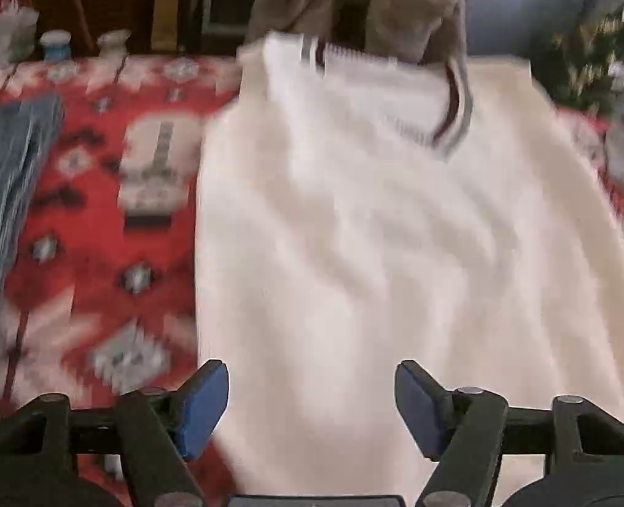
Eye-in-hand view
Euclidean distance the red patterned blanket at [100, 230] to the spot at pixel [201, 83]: 21 cm
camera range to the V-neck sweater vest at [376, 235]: 30 cm
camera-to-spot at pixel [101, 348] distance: 21 cm
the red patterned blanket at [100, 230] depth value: 27 cm
